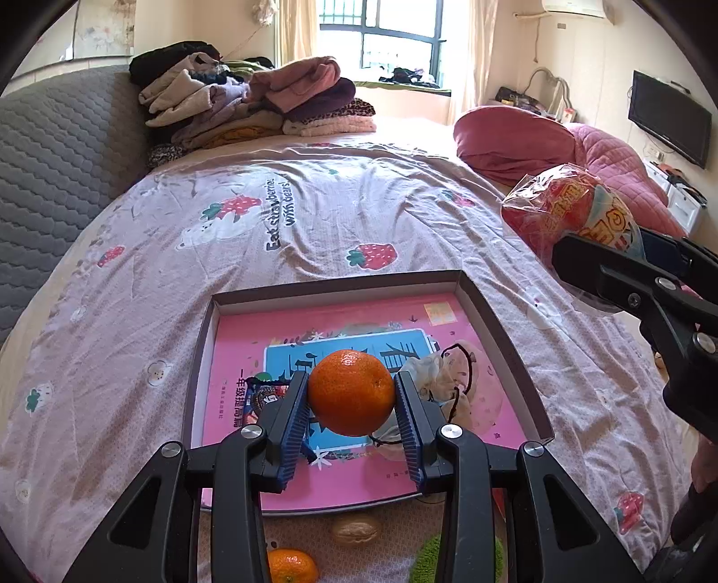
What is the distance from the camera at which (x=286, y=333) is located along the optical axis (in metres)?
0.284

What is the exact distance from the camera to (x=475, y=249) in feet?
1.329

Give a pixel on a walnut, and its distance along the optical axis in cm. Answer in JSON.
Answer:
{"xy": [355, 530], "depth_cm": 13.8}

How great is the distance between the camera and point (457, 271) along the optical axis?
31.8cm

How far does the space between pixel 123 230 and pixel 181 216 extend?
158 millimetres

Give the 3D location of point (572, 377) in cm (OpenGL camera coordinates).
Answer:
(24.9, -8.0, -23.8)

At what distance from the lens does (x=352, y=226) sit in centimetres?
42.8

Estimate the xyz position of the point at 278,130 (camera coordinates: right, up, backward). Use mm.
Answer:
(-308, 716, -921)

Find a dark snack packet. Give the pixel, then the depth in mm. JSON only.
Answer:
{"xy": [260, 394], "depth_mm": 208}

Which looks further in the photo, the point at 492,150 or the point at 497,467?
the point at 492,150

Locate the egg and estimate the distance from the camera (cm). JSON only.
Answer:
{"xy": [570, 211], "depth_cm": 7.6}

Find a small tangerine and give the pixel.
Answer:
(292, 566)

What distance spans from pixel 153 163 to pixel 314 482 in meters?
1.241

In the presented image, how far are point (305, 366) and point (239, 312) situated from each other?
0.106 m

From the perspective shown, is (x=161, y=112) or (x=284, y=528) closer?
(x=284, y=528)

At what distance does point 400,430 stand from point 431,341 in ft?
0.634

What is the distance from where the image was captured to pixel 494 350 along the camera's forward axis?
0.859 ft

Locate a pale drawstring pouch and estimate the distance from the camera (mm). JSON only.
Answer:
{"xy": [453, 380], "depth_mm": 195}

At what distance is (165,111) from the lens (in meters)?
0.688

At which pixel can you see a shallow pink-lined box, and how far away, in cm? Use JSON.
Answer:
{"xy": [467, 332], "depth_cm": 28.7}

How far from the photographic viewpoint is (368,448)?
0.662 feet

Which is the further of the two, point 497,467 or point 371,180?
point 371,180

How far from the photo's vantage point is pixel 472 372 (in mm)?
188
